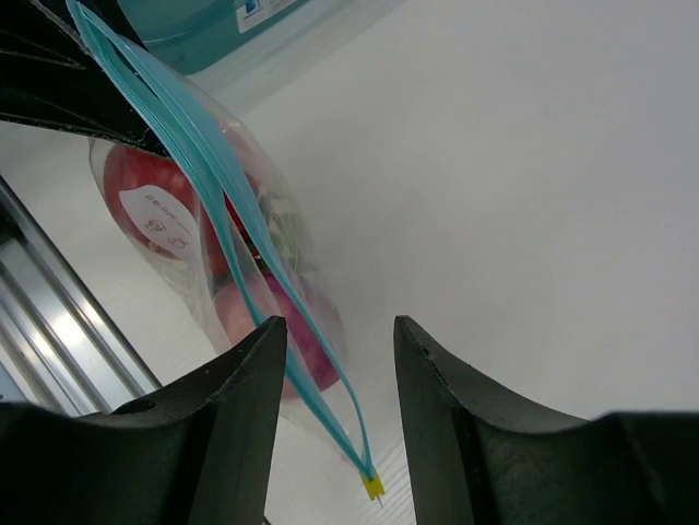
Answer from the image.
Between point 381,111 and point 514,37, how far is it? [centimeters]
17.5 cm
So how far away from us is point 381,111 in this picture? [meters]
0.438 m
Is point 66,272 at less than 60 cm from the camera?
yes
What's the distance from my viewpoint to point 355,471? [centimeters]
35.7 cm
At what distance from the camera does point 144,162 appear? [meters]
0.165 m
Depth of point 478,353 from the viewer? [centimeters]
38.2 cm
